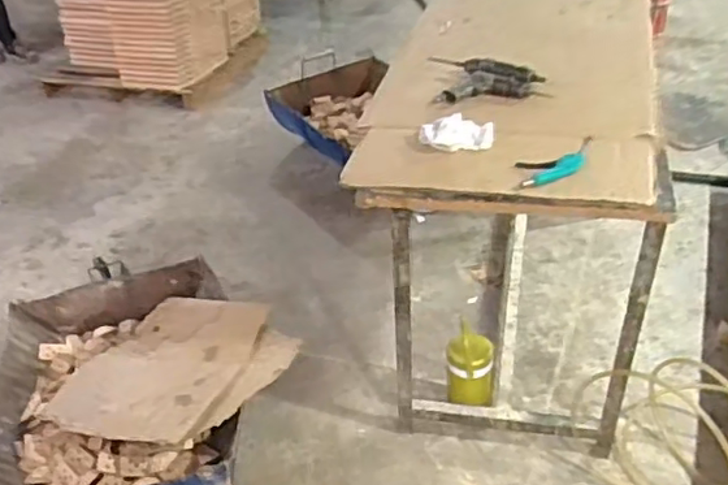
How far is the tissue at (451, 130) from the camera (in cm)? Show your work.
Endpoints: (418, 133), (495, 132)
Real size ~ 16.4 cm
Apparent size = sqrt((495 - 418)**2 + (133 - 132)**2) = 77 px
Focal length ~ 740 px
Distance from the camera = focal length * real size / apparent size = 740 * 16.4 / 77 = 157.6 cm
